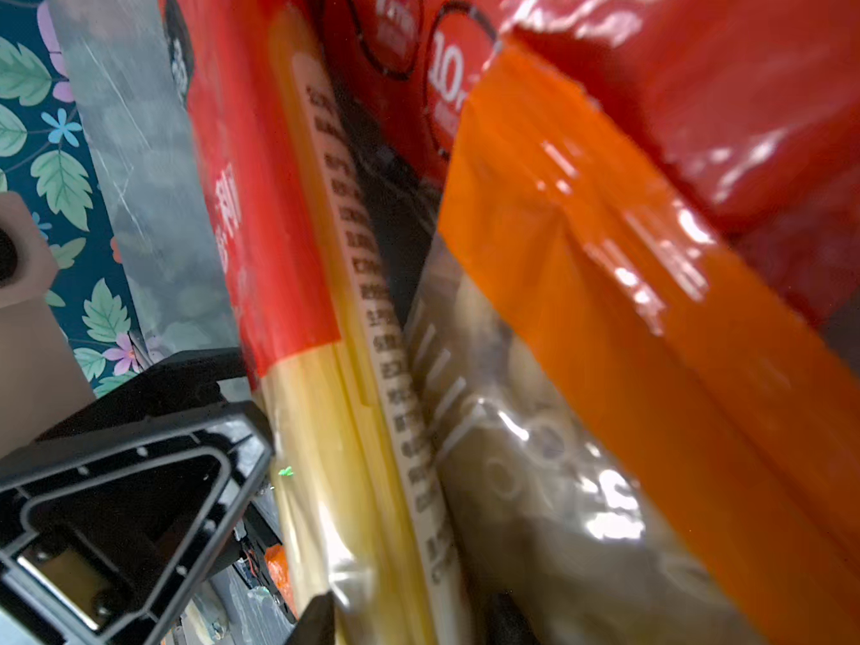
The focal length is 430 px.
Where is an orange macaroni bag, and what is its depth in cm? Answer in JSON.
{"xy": [735, 555], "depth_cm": 5.7}
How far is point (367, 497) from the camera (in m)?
0.078
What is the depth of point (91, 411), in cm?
14.6
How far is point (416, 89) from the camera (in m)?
0.082
